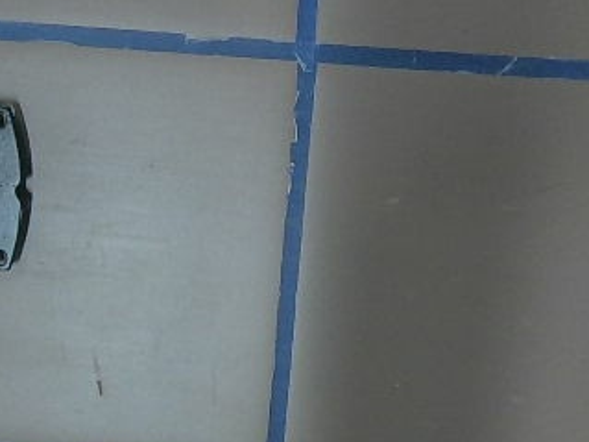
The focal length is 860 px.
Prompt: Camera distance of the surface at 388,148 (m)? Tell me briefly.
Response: Roughly 0.456m from the viewpoint.

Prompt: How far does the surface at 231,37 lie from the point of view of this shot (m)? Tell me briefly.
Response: Depth: 0.446m.

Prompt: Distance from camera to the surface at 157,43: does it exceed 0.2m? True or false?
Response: True.

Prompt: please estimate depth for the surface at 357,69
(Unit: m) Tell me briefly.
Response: Around 0.448m.

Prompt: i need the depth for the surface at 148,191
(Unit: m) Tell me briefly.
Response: I'd estimate 0.461m.

